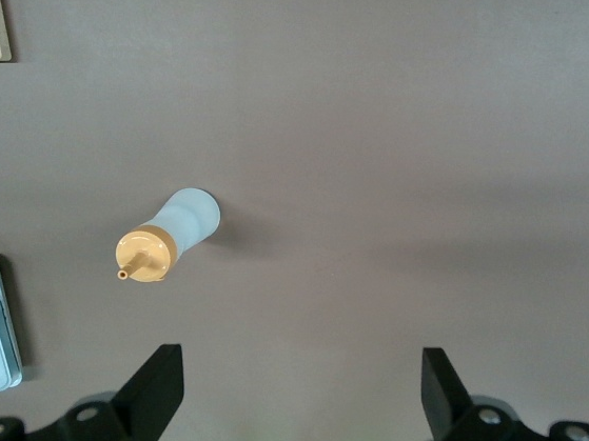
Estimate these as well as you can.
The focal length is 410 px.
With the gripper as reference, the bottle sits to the left.
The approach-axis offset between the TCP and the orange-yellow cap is 8.8 inches.
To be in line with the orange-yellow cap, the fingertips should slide 6.4 inches left.
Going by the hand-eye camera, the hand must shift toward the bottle up.
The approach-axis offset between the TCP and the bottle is 11.7 inches.
